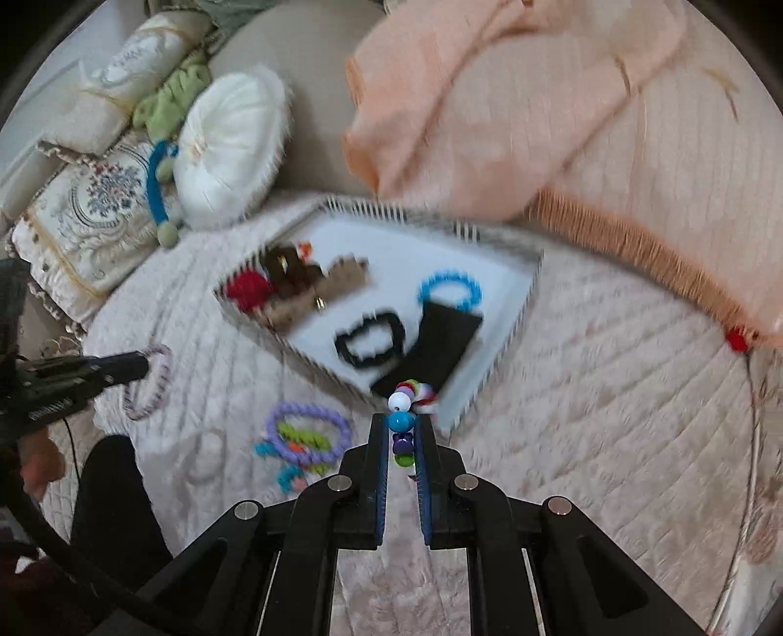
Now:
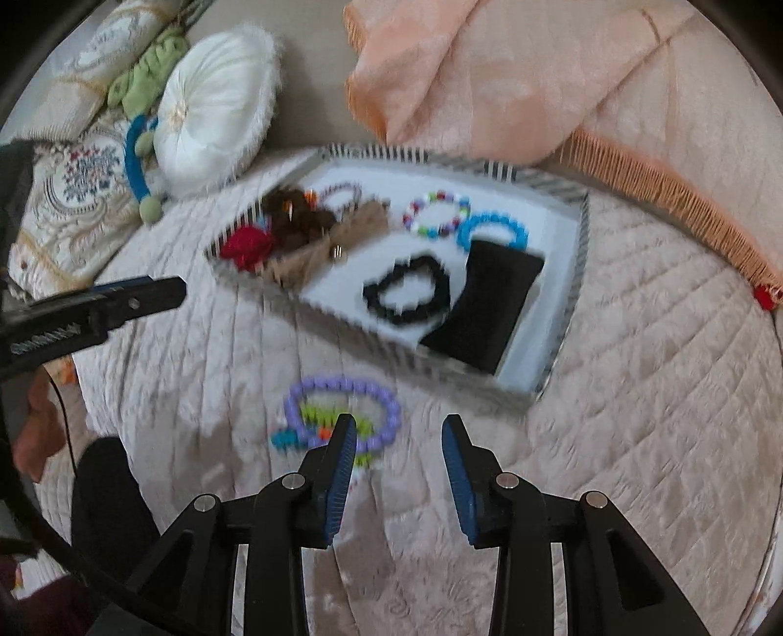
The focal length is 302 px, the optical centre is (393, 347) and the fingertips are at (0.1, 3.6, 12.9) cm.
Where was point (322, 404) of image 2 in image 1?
[295, 424]
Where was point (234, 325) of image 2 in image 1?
[234, 355]
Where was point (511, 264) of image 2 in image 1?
[448, 323]
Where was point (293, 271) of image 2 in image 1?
[283, 318]
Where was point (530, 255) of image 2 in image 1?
[472, 315]
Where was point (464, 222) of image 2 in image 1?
[428, 280]
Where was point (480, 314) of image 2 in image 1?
[417, 364]
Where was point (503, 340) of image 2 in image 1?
[435, 387]
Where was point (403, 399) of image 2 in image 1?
[355, 425]
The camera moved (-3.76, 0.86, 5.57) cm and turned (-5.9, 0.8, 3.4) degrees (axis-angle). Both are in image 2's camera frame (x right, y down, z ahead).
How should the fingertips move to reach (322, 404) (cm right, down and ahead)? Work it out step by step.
Match in image 1: (295, 424)
Lens distortion: too large to triangulate
Depth ~ 19.6 cm
Right of the camera ~ -4.8 cm
Down from the camera ~ 3.8 cm
Offset = (right, down, depth) - fingertips = (-4.8, 3.8, 19.6) - (0.1, 3.6, 12.9) = (-4.9, 0.2, 6.7) cm
Is that point where the fingertips would close? no
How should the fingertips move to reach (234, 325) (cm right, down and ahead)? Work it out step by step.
Match in image 1: (234, 355)
Lens distortion: too large to triangulate
Depth ~ 24.9 cm
Right of the camera ~ -14.6 cm
Down from the camera ~ -2.1 cm
Offset = (right, down, depth) - fingertips = (-14.6, -2.1, 24.9) - (0.1, 3.6, 12.9) = (-14.7, -5.7, 12.0) cm
Is that point where the fingertips would close? no
